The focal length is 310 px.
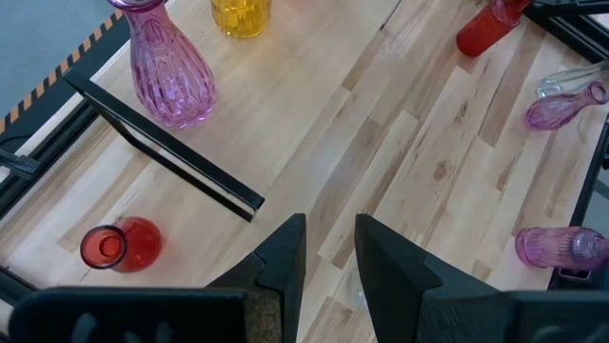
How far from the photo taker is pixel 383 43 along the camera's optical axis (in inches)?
21.38

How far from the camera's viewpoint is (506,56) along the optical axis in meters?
0.593

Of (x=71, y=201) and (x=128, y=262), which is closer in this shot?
(x=128, y=262)

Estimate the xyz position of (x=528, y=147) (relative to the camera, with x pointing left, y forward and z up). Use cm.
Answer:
(-40.5, 55.7, 4.9)

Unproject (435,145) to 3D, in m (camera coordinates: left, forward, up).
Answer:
(-0.218, 0.520, 0.049)

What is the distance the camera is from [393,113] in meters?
0.517

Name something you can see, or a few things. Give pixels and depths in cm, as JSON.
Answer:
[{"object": "red vase", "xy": [120, 245], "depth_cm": 31.4}]

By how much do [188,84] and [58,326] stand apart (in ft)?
0.818

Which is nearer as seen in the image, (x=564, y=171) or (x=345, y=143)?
(x=345, y=143)

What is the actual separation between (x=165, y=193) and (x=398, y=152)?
35.9 cm

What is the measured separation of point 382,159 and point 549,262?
0.979 ft

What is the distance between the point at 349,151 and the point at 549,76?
440 mm

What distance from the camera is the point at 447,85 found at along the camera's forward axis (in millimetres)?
551

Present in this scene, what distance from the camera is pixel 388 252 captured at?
2.95 inches

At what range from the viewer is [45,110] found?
3.784 feet

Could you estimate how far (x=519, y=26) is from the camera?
24.29 inches

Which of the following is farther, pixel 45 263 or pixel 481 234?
pixel 481 234

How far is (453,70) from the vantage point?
560 millimetres
